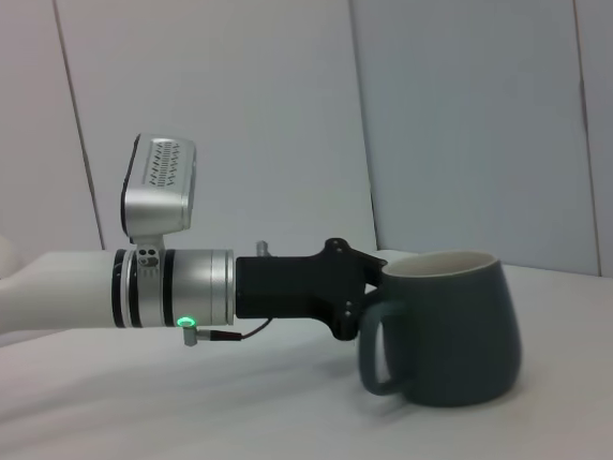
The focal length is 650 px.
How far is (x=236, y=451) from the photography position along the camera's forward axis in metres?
0.409

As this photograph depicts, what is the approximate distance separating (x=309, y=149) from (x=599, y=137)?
1.357 feet

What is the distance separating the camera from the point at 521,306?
62.7 centimetres

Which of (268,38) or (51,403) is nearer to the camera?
(51,403)

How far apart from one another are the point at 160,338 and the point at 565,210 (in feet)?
1.511

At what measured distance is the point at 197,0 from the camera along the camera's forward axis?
84.8 centimetres

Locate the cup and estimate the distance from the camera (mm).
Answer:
(446, 327), 425 mm

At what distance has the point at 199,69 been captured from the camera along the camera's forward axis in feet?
2.812

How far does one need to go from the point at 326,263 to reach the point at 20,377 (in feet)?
1.136

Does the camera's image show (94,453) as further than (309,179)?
No

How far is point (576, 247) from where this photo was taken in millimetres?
705

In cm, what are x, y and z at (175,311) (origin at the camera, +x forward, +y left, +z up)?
(46.2, 9.3, -5.8)

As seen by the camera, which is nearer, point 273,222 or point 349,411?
point 349,411

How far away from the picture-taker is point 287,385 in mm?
509

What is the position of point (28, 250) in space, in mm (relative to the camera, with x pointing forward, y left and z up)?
(778, 327, -24)

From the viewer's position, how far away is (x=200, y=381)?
0.550m

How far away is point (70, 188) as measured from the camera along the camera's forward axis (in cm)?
79.5

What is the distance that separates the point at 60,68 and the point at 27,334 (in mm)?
319
